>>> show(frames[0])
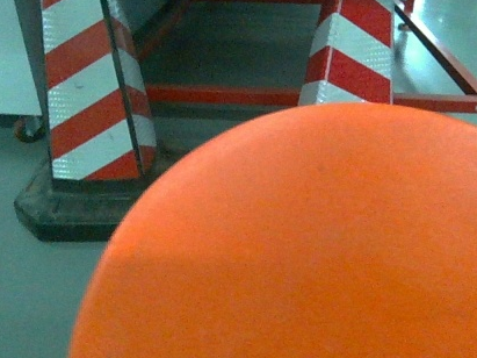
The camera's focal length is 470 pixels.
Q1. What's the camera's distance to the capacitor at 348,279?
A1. 6.8 cm

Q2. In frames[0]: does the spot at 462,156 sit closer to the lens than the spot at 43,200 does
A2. yes

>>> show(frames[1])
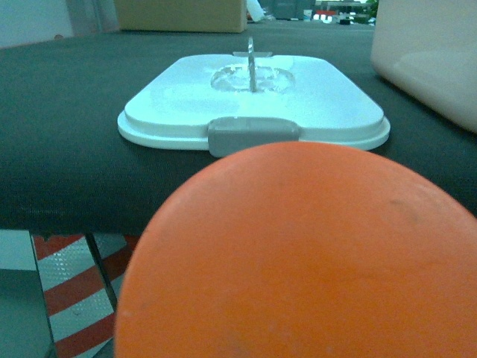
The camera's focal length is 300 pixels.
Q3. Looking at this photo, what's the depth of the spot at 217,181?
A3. 7.1 cm

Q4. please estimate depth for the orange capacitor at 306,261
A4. 5.7 cm

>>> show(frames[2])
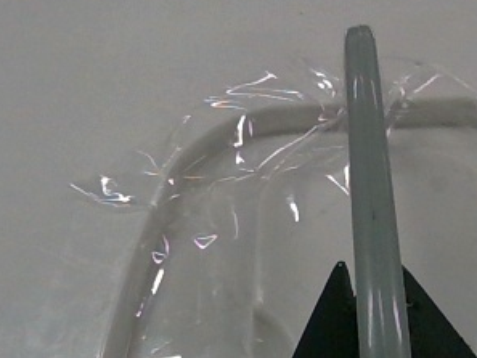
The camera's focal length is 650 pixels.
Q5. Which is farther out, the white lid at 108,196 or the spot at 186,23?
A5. the spot at 186,23

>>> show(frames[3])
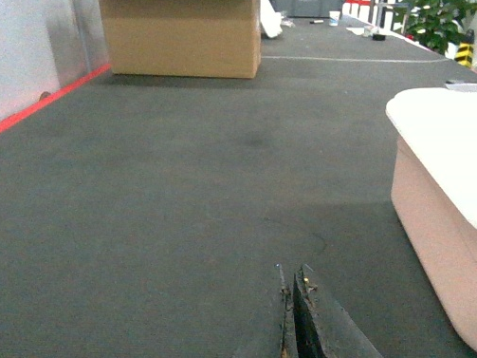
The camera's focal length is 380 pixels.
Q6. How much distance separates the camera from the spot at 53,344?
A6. 34.6 cm

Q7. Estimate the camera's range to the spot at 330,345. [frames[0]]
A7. 6.5 cm

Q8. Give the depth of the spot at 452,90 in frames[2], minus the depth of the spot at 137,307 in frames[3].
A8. -23.1 cm

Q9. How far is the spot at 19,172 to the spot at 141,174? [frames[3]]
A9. 20.4 cm

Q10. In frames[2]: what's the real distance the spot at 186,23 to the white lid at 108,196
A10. 6.1 cm

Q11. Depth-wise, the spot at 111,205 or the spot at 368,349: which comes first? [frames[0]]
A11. the spot at 368,349

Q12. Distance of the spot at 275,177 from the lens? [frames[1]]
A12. 7.1 cm

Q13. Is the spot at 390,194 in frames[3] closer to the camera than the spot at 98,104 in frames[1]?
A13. no

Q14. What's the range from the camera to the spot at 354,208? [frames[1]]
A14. 6.5 cm

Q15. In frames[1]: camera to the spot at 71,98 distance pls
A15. 35.3 cm

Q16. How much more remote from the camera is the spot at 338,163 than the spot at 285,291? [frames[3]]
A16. 57.1 cm

